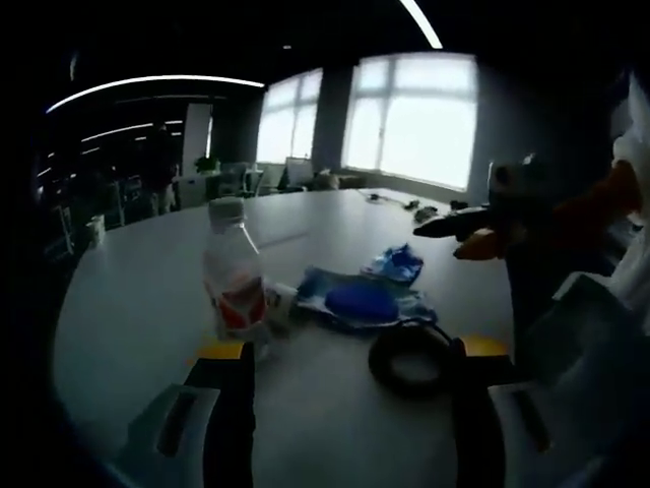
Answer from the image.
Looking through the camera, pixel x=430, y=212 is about 976 mm away.
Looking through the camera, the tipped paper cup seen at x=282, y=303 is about 246 mm away.
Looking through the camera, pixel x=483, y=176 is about 1844 mm away.
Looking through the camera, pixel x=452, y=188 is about 2104 mm away.
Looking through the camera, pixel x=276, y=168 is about 3749 mm away.
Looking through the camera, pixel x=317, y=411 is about 164 mm away.
